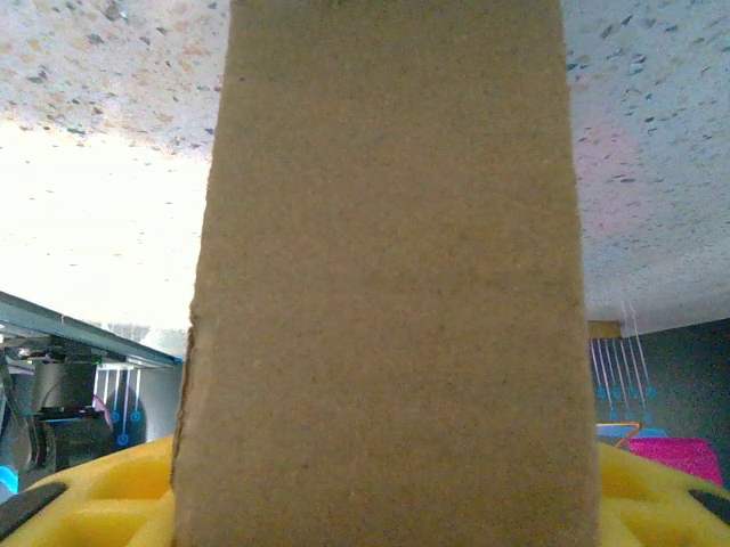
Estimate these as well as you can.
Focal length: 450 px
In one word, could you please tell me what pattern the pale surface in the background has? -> Speckled
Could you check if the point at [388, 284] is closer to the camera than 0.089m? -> yes
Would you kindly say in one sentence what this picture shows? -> It shows a close-up of a brown cardboard object between yellow gripper fingers, with a pale speckled surface behind it.
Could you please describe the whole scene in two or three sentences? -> A plain brown cardboard object fills the middle of the view, between the yellow fingers of a gripper. Behind it is a pale speckled surface, with a very bright patch on the left. Some black equipment is visible at the lower left, and a bright pink object is at the lower right.
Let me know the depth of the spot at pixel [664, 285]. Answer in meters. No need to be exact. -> 0.34m
